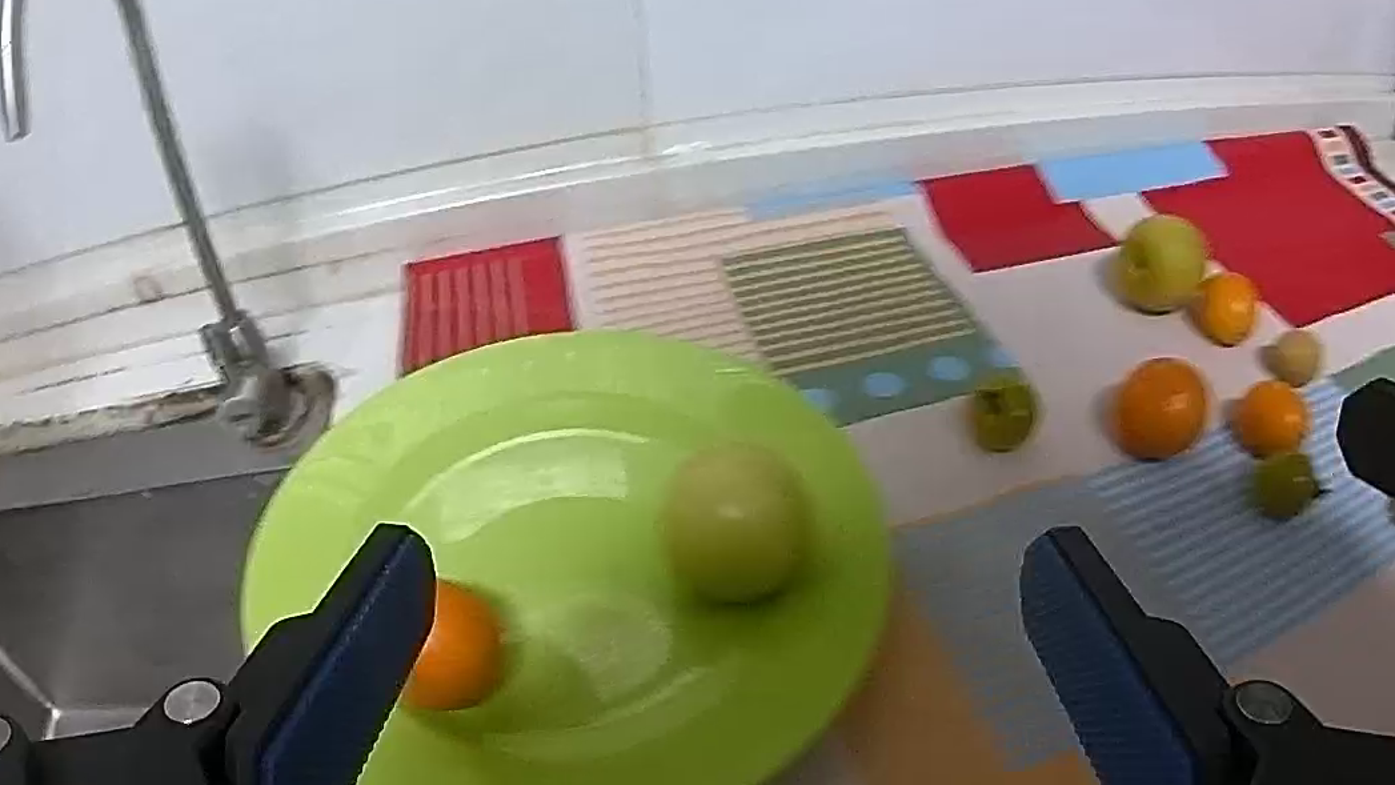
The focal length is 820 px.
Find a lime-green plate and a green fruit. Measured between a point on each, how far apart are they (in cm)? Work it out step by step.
Lime-green plate: at (644, 703), depth ≈ 22.6 cm
Green fruit: at (733, 504), depth ≈ 24.0 cm
Offset across the image ≈ 6.6 cm
Depth offset = 24.0 - 22.6 = 1.4 cm
Total distance = √(offset across the image² + depth offset²) = √(6.6² + 1.4²) = 6.7 cm
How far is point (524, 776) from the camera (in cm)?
19.7
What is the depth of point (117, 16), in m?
0.32
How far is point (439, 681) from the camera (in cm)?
20.5
